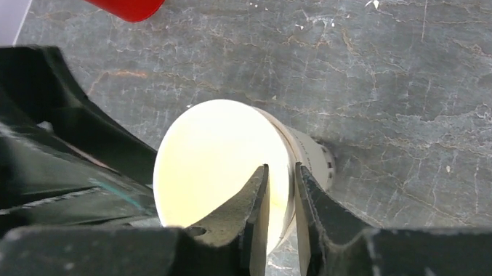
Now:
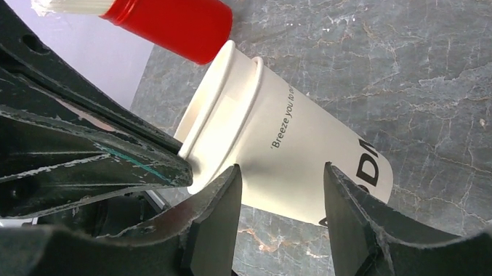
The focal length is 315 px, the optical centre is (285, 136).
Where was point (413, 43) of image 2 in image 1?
[394, 72]
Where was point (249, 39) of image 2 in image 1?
[198, 8]
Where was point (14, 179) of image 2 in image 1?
moved
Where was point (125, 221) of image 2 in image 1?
hidden
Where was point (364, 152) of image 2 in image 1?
moved
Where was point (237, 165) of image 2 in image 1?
moved
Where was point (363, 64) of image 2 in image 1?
[340, 80]
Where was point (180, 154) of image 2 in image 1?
moved
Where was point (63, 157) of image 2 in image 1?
moved
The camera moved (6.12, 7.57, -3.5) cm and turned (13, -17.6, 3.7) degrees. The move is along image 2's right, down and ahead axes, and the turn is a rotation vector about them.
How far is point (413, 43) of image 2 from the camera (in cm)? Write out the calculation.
In image 1: (394, 72)
Lens distortion: small
Without the rotation = (394, 72) rotated by (-13, 17.6, -3.7) degrees = (512, 129)
Disparity in x = 512 - 413 = 99 px
Pixels from centre = 512 - 285 = 227 px
Depth = (focal length · move right - pixels from centre · move ahead) / disparity = (315 · 6.12 - 227 · (-3.5)) / 99 = (1927.8 - (-794.5)) / 99 = 2722.3 / 99 = 27.5 cm
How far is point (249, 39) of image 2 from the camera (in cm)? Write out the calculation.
In image 1: (198, 8)
Lens distortion: small
Without the rotation = (198, 8) rotated by (-13, 17.6, -3.7) degrees = (294, 91)
Disparity in y = 91 - 39 = 52 px
Pixels from centre = 91 - 136 = -45 px
Depth = (focal length · move down - pixels from centre · move ahead) / disparity = (315 · 7.57 - (-45) · (-3.5)) / 52 = (2384.55 - 157.5) / 52 = 2227.05 / 52 = 42.8 cm
